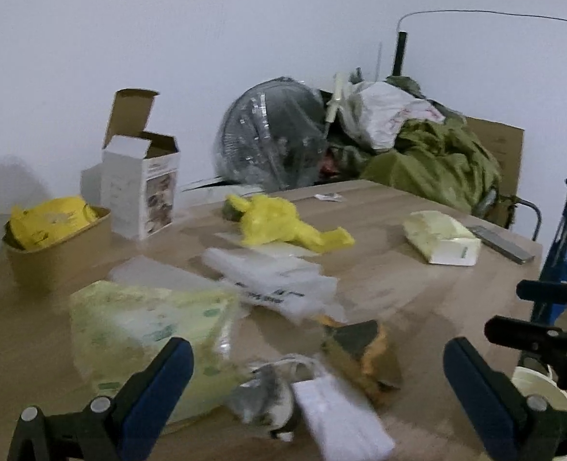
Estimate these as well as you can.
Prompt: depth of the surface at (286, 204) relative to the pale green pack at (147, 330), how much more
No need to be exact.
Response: Close to 8 inches.

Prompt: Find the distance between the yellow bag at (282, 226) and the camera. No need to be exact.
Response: It's about 15 inches away.

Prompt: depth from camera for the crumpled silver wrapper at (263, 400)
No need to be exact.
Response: Maybe 6 inches.

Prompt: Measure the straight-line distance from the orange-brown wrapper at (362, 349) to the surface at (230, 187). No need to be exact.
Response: Somewhere around 31 inches.

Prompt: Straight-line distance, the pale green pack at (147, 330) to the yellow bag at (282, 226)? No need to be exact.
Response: My estimate is 9 inches.

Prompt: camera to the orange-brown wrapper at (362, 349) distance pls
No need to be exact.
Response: Looks like 7 inches.

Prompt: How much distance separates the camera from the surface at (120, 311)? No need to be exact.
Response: Its depth is about 6 inches.

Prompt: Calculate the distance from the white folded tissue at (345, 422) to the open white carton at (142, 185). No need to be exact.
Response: approx 15 inches

